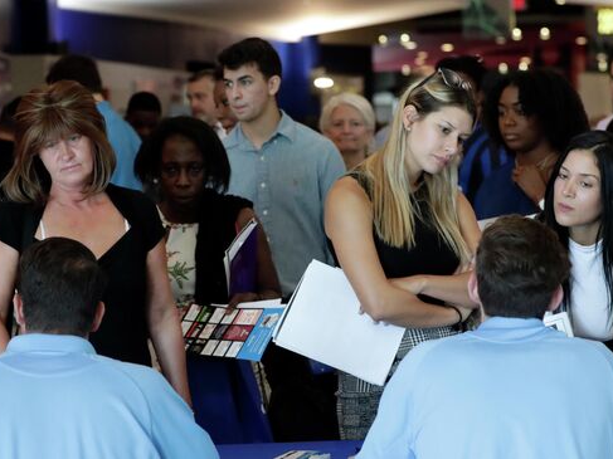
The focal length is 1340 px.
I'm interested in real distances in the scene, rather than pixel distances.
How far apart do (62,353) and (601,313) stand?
5.28 feet

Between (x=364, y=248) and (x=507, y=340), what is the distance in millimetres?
927

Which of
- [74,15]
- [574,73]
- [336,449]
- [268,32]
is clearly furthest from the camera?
[574,73]

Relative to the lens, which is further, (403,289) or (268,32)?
(268,32)

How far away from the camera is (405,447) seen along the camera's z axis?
2.37 m

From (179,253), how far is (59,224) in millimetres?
865

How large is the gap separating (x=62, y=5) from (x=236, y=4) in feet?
11.2

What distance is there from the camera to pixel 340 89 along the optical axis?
19.6 m

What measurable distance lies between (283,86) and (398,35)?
31.7ft

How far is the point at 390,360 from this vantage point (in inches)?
131

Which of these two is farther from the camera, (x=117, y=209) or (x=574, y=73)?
(x=574, y=73)

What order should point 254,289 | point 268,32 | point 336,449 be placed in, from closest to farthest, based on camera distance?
point 336,449
point 254,289
point 268,32

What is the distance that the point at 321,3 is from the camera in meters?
17.9

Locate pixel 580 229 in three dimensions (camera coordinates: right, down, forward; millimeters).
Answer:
(700, 0, 3429)

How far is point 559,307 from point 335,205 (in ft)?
2.14

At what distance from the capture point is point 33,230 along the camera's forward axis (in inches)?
125

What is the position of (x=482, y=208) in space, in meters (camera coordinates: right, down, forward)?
(0.60, -0.07, 4.60)

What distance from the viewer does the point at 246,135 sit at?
4.77 metres

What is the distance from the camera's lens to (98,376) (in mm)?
2257

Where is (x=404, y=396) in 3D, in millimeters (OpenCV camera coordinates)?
(173, 294, 2360)

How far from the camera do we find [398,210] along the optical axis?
331 cm

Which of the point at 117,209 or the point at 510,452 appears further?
the point at 117,209

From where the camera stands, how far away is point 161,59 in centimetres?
1583
